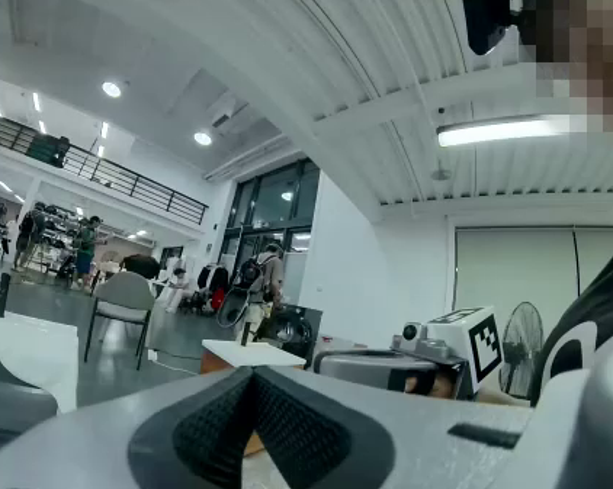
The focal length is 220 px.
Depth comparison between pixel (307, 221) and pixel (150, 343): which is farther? pixel (307, 221)
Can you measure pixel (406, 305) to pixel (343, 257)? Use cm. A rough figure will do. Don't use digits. one hundred twenty-eight centimetres
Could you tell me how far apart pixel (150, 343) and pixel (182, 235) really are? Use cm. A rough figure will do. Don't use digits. five hundred sixty-four centimetres
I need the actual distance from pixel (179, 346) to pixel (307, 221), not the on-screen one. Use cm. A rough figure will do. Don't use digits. three hundred fifty-six centimetres
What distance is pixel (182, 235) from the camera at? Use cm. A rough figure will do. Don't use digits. six hundred seventy-nine centimetres
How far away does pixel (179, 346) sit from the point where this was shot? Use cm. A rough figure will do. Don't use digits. two hundred twenty-five centimetres
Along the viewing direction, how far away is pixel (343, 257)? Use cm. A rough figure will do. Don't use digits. three hundred eighty-six centimetres
